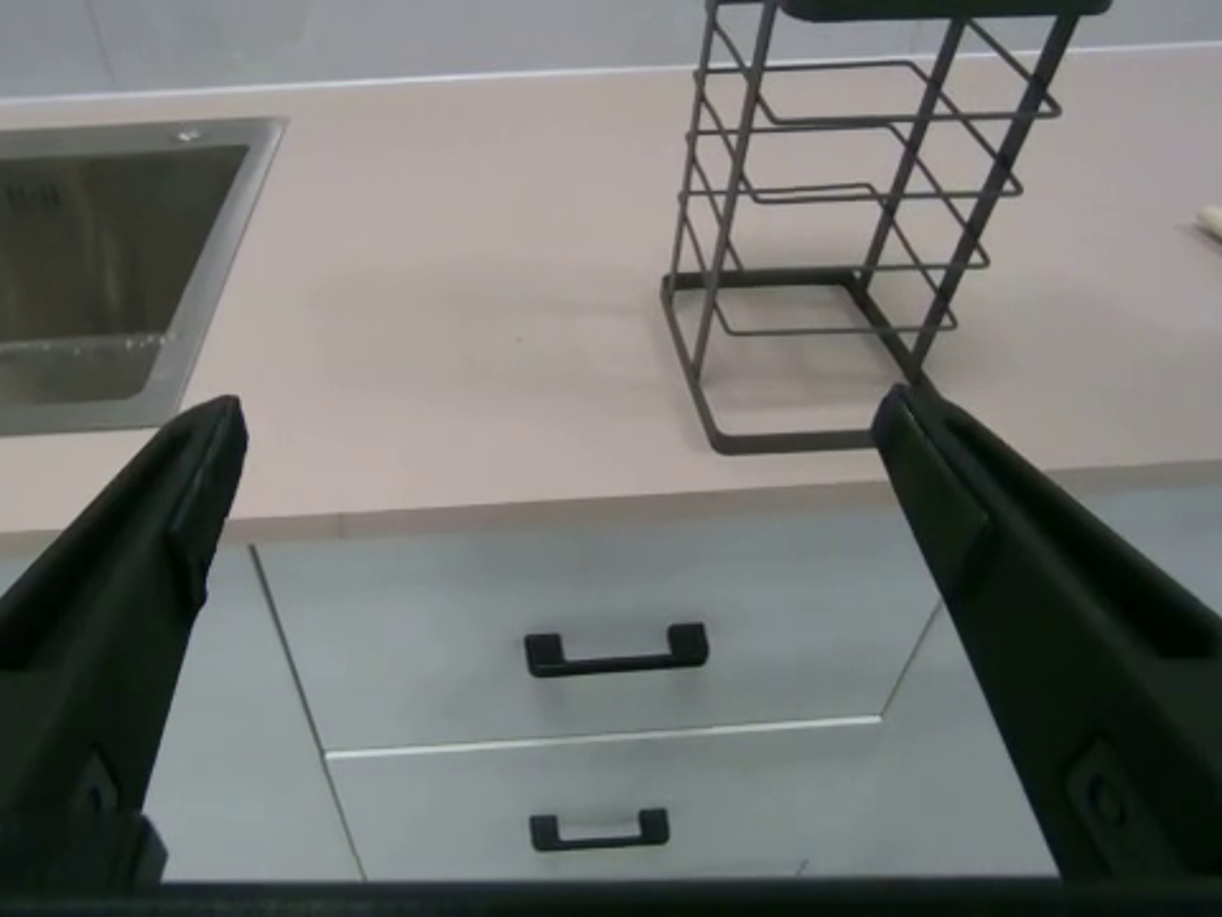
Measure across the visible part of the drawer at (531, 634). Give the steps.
Physical span ≈ 34.6 cm
Edge pixels: (292, 649), (929, 610)
Span in the image = √((929 − 292)² + (649 − 610)²) = 638 px
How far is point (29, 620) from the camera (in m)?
0.084
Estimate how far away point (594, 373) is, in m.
0.442
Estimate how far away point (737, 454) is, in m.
0.388
